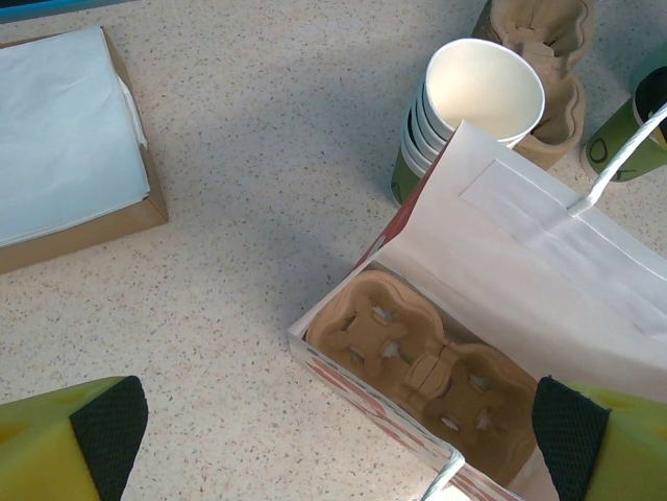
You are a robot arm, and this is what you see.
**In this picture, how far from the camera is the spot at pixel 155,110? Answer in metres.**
0.455 m

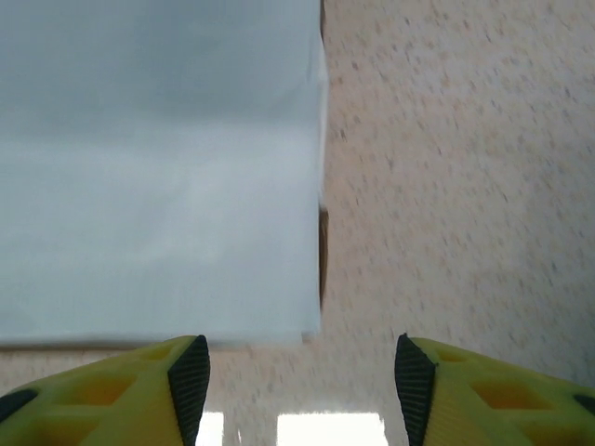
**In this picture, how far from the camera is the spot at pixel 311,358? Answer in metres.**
0.235 m

